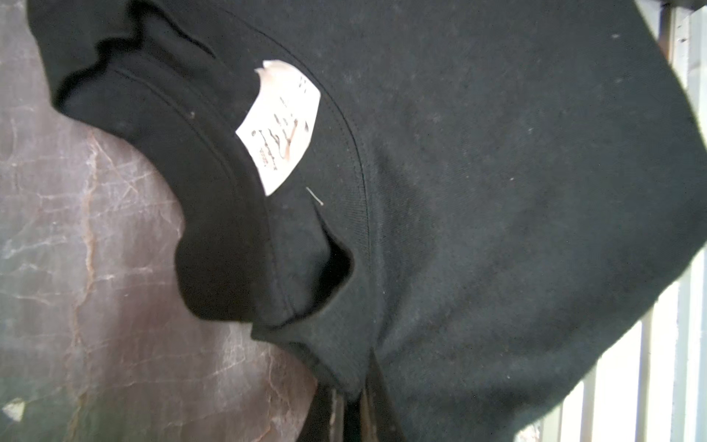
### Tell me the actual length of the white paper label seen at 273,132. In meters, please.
0.047 m

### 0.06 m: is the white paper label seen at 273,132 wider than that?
no

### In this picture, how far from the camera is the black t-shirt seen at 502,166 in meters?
0.110 m

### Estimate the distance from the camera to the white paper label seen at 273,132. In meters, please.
0.100 m

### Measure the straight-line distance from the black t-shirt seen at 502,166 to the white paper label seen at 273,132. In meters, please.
0.099 m

